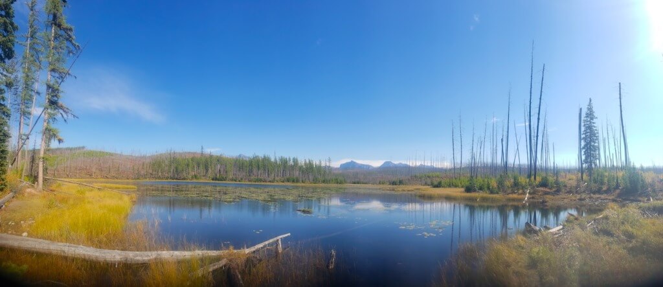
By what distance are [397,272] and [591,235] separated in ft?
22.6

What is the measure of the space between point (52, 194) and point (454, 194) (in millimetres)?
42727

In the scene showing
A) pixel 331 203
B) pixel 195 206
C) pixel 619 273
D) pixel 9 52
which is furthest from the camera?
pixel 331 203

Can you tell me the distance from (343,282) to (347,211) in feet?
57.0

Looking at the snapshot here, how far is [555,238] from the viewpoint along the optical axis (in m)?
10.6

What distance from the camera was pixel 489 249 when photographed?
35.8 ft

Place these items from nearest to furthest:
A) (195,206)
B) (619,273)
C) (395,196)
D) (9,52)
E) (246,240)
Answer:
(619,273) → (246,240) → (9,52) → (195,206) → (395,196)

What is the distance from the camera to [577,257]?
7520 millimetres

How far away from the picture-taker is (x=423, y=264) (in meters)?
10.5

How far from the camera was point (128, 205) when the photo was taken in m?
21.2

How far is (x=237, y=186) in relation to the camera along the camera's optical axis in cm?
7100

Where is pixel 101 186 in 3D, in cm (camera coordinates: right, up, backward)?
(-3307, -616, -4150)

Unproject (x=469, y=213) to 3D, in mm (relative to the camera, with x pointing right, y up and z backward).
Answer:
(11504, -5819, -23969)

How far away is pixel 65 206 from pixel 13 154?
1648 centimetres

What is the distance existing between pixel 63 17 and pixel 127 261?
19.7 metres

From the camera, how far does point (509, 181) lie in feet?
126

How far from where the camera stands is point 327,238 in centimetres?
1451

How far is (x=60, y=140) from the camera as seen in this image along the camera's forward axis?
1966cm

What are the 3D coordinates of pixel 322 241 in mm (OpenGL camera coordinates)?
(-414, -4661, -13641)

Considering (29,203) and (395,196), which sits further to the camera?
(395,196)

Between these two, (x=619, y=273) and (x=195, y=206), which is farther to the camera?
(x=195, y=206)

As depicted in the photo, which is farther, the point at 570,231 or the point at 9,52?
the point at 9,52

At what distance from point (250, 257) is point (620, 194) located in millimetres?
35905
